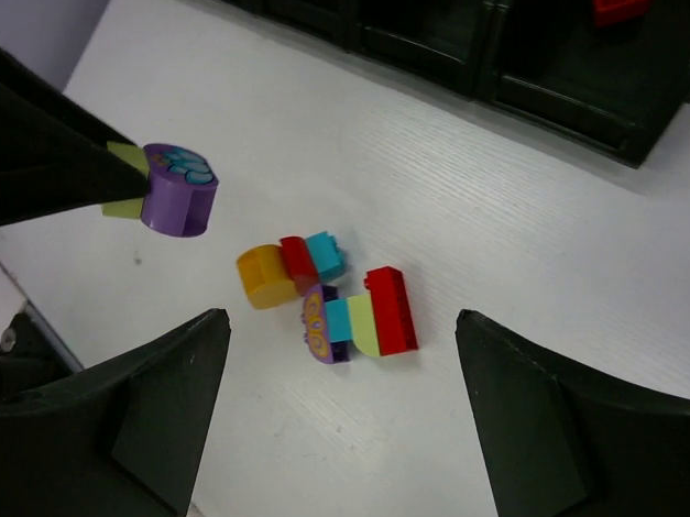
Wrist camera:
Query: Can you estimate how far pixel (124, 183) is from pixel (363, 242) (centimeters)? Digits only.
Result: 19.6
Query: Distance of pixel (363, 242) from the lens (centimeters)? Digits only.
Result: 36.6
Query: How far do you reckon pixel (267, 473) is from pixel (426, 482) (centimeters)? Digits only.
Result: 13.7
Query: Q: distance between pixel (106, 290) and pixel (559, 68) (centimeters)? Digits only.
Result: 49.5
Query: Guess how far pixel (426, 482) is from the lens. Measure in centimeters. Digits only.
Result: 31.4
